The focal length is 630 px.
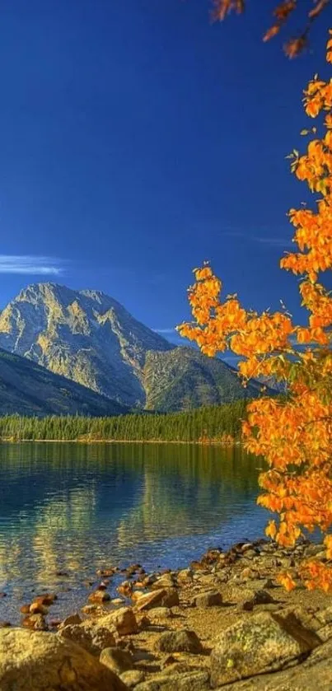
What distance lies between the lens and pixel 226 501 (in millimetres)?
79312

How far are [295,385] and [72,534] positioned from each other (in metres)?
48.7

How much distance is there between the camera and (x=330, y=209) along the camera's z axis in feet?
34.8

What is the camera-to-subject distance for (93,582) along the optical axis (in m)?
37.6

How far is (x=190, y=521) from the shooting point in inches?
2520

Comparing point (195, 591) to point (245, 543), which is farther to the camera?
point (245, 543)

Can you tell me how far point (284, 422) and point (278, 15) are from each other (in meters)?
8.14

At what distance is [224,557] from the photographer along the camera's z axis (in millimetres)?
44438

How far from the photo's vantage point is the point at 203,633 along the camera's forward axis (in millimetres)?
24297

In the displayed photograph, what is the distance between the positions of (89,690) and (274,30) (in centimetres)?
1367

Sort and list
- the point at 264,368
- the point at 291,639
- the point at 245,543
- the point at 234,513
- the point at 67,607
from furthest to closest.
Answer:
the point at 234,513 → the point at 245,543 → the point at 67,607 → the point at 291,639 → the point at 264,368

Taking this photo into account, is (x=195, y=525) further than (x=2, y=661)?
Yes

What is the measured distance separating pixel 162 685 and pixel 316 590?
1626 centimetres

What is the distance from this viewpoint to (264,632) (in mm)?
15359

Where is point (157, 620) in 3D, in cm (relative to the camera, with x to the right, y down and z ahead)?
(-36, 1199, 2738)

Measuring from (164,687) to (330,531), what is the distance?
44832 mm

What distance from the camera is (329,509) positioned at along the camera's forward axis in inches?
489

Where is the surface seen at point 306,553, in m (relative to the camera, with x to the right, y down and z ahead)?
(10.23, 15.16, 45.88)

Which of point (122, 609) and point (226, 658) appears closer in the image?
point (226, 658)

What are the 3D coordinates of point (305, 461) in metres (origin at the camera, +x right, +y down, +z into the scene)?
(3.06, 2.55, 13.79)

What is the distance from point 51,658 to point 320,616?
30.0 feet

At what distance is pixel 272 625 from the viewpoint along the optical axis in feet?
50.8

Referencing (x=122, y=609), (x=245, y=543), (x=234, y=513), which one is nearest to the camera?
(x=122, y=609)
